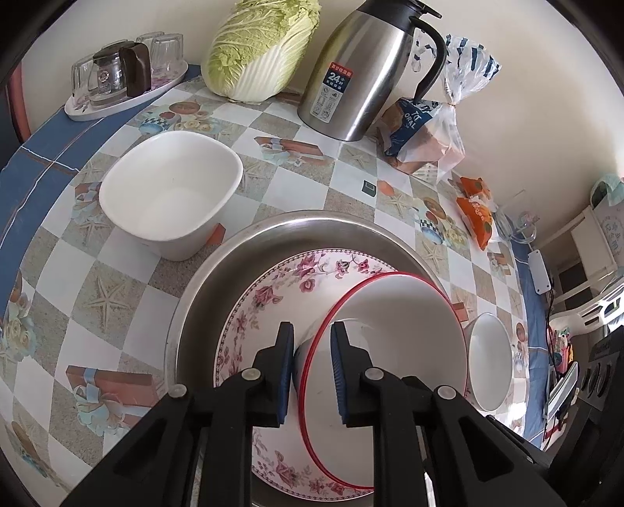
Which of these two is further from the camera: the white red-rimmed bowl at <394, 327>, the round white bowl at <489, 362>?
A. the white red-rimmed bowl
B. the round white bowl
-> B.
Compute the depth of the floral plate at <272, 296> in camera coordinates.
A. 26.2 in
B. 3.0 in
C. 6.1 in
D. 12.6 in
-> C.
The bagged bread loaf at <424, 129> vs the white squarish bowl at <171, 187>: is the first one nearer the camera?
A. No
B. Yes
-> A.
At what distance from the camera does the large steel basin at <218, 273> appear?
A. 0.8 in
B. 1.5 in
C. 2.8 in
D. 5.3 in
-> D.
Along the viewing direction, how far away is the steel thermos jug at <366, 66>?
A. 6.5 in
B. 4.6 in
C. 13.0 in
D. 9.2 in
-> D.
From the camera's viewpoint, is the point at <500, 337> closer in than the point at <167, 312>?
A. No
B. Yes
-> A.
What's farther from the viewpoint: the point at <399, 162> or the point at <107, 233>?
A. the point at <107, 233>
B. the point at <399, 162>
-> B.
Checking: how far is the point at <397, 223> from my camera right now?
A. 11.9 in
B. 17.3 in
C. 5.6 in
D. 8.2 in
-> A.
